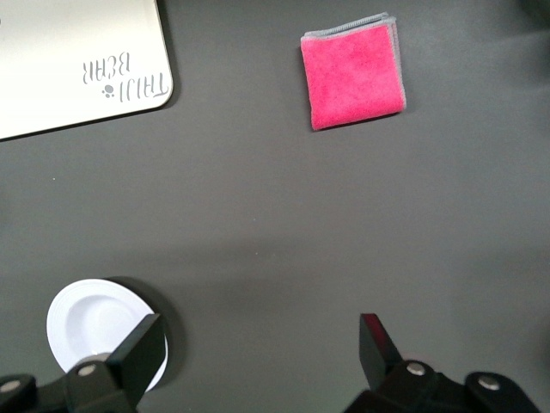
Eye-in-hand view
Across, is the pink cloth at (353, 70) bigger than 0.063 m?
yes

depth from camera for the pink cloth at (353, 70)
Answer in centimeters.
I'd say 42.2 cm.

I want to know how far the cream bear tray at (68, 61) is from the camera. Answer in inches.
Around 19.5 in.

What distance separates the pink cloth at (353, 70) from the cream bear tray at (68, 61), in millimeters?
Somewhere around 420 mm.

